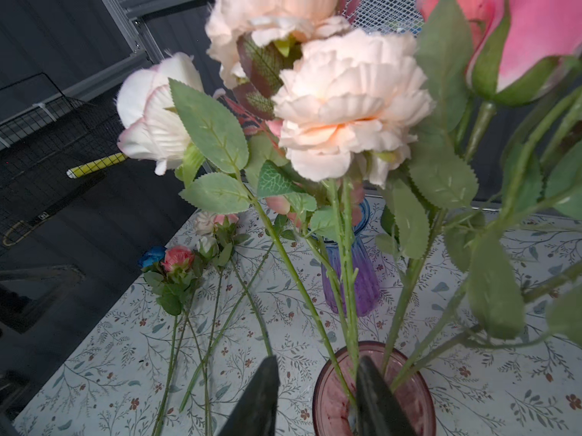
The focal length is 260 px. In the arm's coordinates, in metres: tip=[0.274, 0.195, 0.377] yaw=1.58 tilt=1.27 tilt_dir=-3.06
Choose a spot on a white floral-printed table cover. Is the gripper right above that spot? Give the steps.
White floral-printed table cover: at (544, 400)
Going straight down, the gripper lands: below the picture
Gap right in the picture ~ 0.235 m
Gap up in the picture ~ 0.059 m
Picture right, in the arm's axes = (cos(yaw), sin(yaw)) = (cos(1.58), sin(1.58)) = (-0.009, 1.000)
Picture up, in the arm's axes = (-sin(yaw), cos(yaw)) = (-1.000, -0.009)
Move = gap right * picture right + gap up * picture up = 0.235 * (-0.009, 1.000) + 0.059 * (-1.000, -0.009) = (-0.061, 0.234) m
Target = tip + move = (0.274, 0.195) + (-0.061, 0.234) = (0.213, 0.429) m
Length of the move = sqrt((-0.061)**2 + 0.234**2) = 0.242 m
Lined up (within 0.02 m)? 0.242 >= 0.02, so no
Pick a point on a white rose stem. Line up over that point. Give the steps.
White rose stem: at (237, 174)
Going straight down, the gripper lands: below the picture
Gap right in the picture ~ -0.052 m
Gap up in the picture ~ 0.117 m
Picture right, in the arm's axes = (cos(yaw), sin(yaw)) = (cos(1.58), sin(1.58)) = (-0.009, 1.000)
Picture up, in the arm's axes = (-sin(yaw), cos(yaw)) = (-1.000, -0.009)
Move = gap right * picture right + gap up * picture up = -0.052 * (-0.009, 1.000) + 0.117 * (-1.000, -0.009) = (-0.117, -0.053) m
Target = tip + move = (0.274, 0.195) + (-0.117, -0.053) = (0.157, 0.142) m
Length of the move = sqrt((-0.117)**2 + (-0.053)**2) = 0.128 m
Lined up before the move (within 0.02 m)? 0.128 >= 0.02, so no
